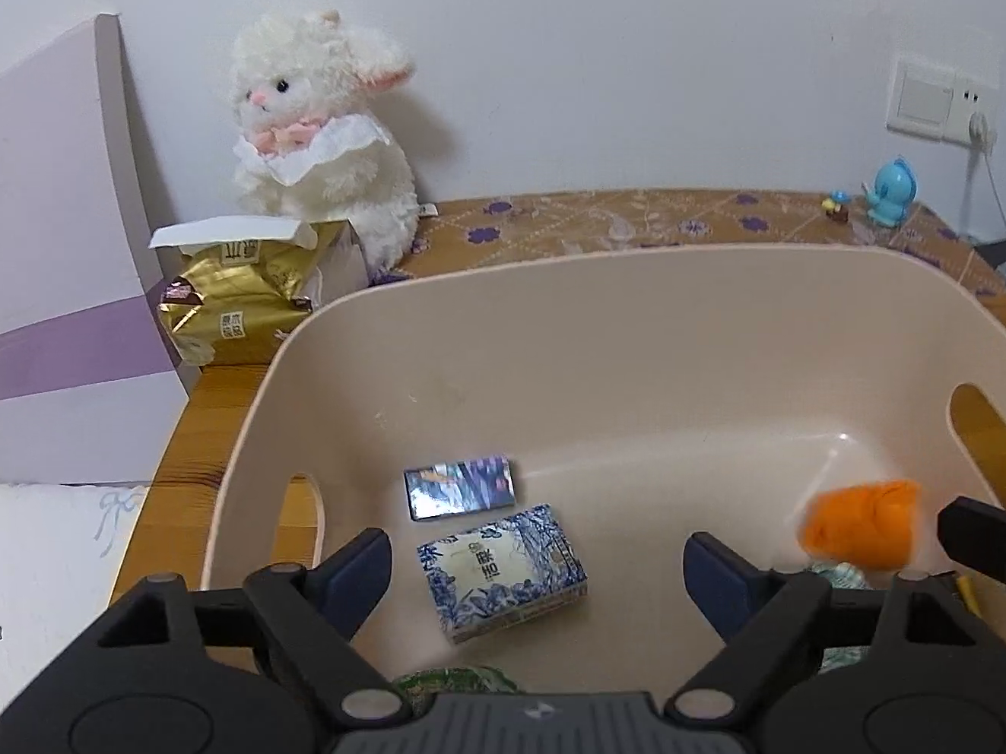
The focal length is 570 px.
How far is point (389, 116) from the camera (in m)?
0.475
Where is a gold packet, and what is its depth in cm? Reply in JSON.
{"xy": [240, 293], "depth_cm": 35.3}
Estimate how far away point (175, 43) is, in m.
0.379
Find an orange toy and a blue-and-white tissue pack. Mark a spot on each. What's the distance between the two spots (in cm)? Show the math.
Orange toy: at (861, 526), depth ≈ 22.2 cm
Blue-and-white tissue pack: at (498, 574), depth ≈ 23.2 cm
Gap across the image ≈ 16.2 cm
Depth gap = 23.2 - 22.2 = 1.0 cm
Straight-line distance = sqrt(gap across the image^2 + depth gap^2) = sqrt(16.2^2 + 1.0^2) = 16.2 cm
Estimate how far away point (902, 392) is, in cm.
25.5
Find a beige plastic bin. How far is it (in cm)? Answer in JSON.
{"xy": [662, 396], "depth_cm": 27.6}
